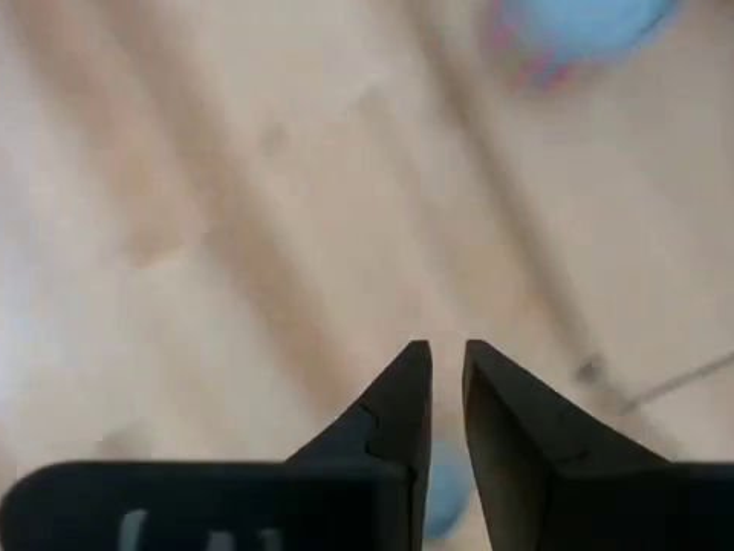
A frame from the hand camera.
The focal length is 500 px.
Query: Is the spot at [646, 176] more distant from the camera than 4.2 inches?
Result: Yes.
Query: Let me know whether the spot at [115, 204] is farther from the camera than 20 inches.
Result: No.
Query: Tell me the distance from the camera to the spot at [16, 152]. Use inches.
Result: 11.6 inches.
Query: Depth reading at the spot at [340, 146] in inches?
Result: 10.9 inches.
